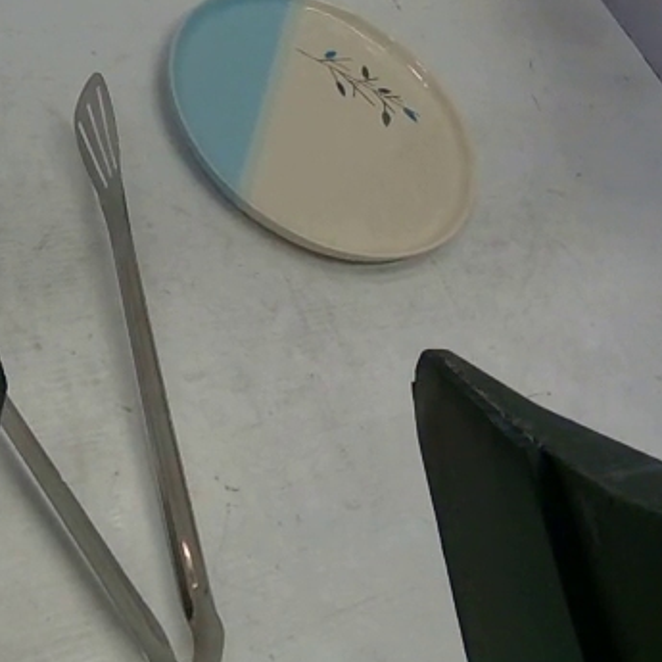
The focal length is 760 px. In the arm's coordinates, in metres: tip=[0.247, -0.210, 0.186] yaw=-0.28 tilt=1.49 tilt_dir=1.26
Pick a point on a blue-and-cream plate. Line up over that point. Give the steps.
Blue-and-cream plate: at (342, 158)
Where the gripper would land: (32, 564)
Error right in the image ≈ 0.143 m
Error up in the image ≈ 0.245 m
Image right, in the arm's axes = (cos(yaw), sin(yaw)) = (cos(-0.28), sin(-0.28)) = (0.961, -0.276)
Image up, in the arm's axes = (-sin(yaw), cos(yaw)) = (0.276, 0.961)
Move = error right * image right + error up * image up = 0.143 * (0.961, -0.276) + 0.245 * (0.276, 0.961) = (0.205, 0.196) m
New position = tip + move = (0.247, -0.210) + (0.205, 0.196) = (0.452, -0.014) m
Distance to move = sqrt(0.205^2 + 0.196^2) = 0.284 m
Lined up before the move (within 0.02 m)? 0.284 >= 0.02, so no
